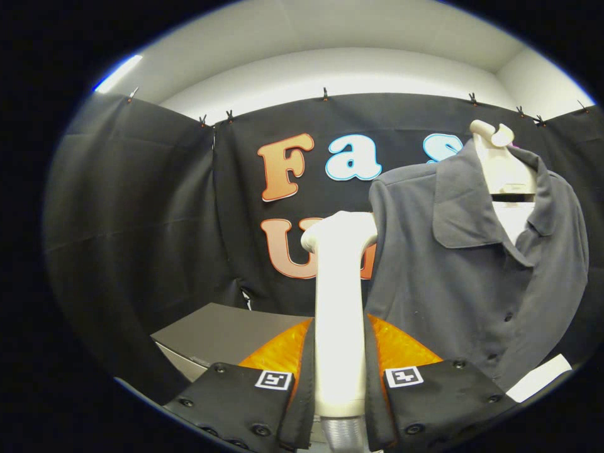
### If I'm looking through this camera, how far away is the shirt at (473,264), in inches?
Around 7.5 inches.

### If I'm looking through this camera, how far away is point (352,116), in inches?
Around 33.9 inches.

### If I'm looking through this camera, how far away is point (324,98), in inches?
Around 35.5 inches.

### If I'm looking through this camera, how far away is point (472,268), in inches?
Around 7.5 inches.

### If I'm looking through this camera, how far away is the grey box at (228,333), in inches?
Around 18.8 inches.

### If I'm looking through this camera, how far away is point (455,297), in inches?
Around 7.8 inches.

